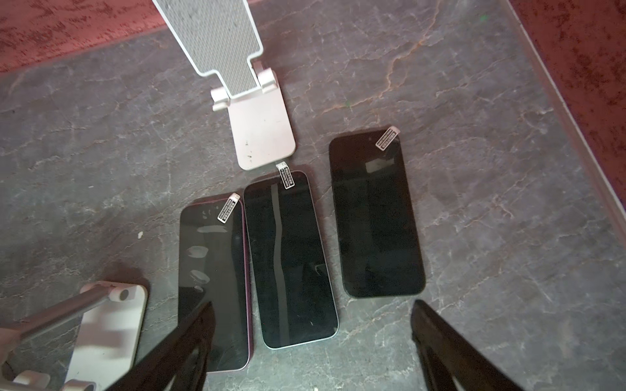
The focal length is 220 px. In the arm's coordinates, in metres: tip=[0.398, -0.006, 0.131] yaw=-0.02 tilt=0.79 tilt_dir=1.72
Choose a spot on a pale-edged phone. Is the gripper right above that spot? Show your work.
Pale-edged phone: pixel (291, 260)
Where the gripper would land: (330, 292)
Error right in the picture ≈ -0.037 m
Error up in the picture ≈ 0.025 m
Picture right, in the arm's axes = (cos(yaw), sin(yaw)) = (cos(-0.02), sin(-0.02)) = (1.000, -0.020)
Picture up, in the arm's axes = (-sin(yaw), cos(yaw)) = (0.020, 1.000)
Move = error right · picture right + error up · picture up = -0.037 · (1.000, -0.020) + 0.025 · (0.020, 1.000) = (-0.036, 0.026) m
Goal = tip + move = (0.398, -0.006) + (-0.036, 0.026) = (0.362, 0.020) m
Distance to move = √((-0.036)² + 0.026²) = 0.044 m
Lined up (within 0.02 m)? 0.044 ≥ 0.02, so no
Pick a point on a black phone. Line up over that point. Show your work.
Black phone: pixel (376, 217)
Where the gripper would land: (330, 292)
Error right in the picture ≈ 0.044 m
Error up in the picture ≈ 0.063 m
Picture right, in the arm's axes = (cos(yaw), sin(yaw)) = (cos(-0.02), sin(-0.02)) = (1.000, -0.020)
Picture up, in the arm's axes = (-sin(yaw), cos(yaw)) = (0.020, 1.000)
Move = error right · picture right + error up · picture up = 0.044 · (1.000, -0.020) + 0.063 · (0.020, 1.000) = (0.045, 0.062) m
Goal = tip + move = (0.398, -0.006) + (0.045, 0.062) = (0.443, 0.056) m
Distance to move = √(0.045² + 0.062²) = 0.077 m
Lined up before moving (within 0.02 m)? 0.077 ≥ 0.02, so no
